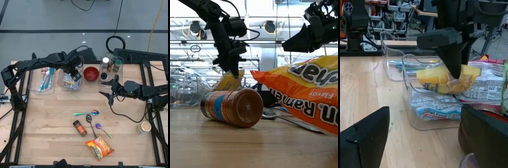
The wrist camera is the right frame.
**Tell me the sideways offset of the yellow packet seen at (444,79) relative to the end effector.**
5.8 centimetres to the right.

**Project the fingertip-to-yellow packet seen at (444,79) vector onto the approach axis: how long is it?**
Approx. 19.7 centimetres.

